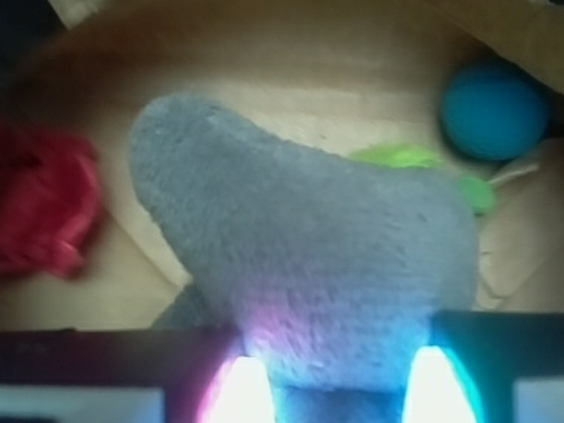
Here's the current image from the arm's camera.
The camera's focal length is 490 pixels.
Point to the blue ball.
(497, 111)
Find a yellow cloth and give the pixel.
I can't tell, because I don't see any yellow cloth.
